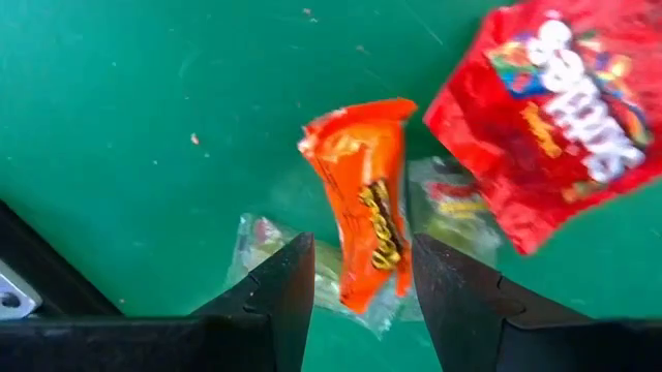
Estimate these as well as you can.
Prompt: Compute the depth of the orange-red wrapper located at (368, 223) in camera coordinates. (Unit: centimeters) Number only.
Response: 11

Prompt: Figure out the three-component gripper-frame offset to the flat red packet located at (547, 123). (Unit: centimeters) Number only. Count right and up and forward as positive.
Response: 5, 4, 0

